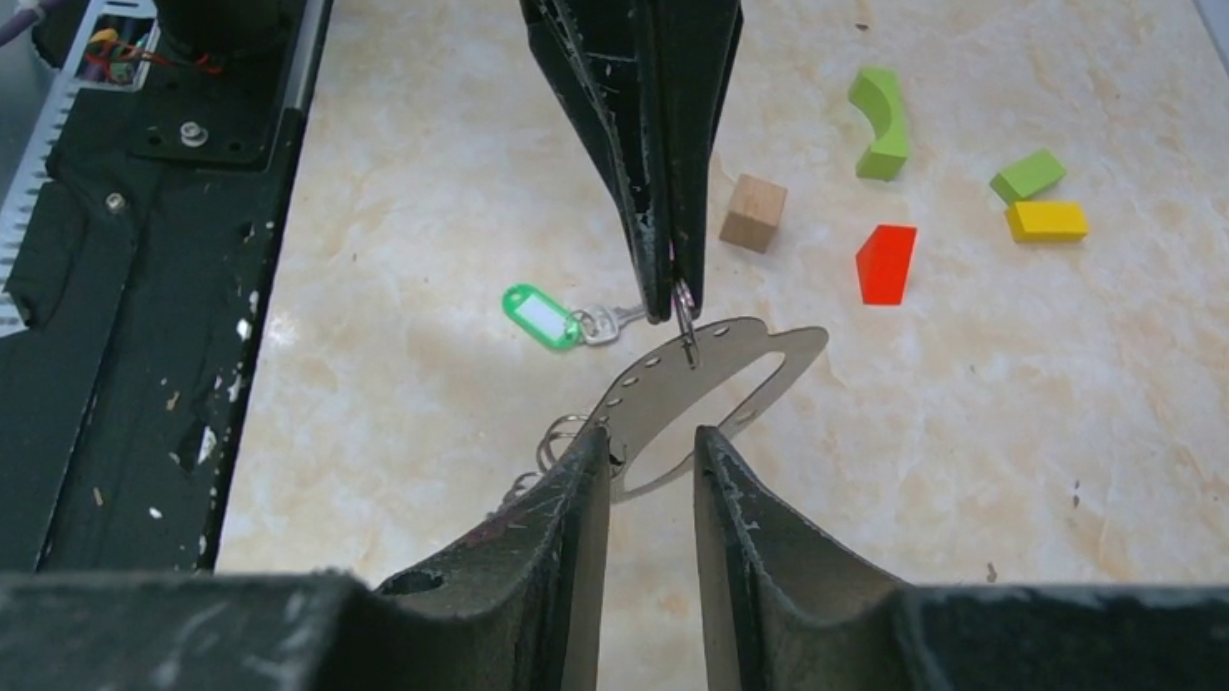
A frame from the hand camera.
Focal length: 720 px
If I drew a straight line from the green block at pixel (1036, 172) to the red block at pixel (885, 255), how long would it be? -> 6.2 inches
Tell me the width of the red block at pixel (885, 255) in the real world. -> 1.2 inches
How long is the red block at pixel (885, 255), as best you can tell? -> 1.9 inches
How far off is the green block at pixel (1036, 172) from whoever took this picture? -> 19.4 inches
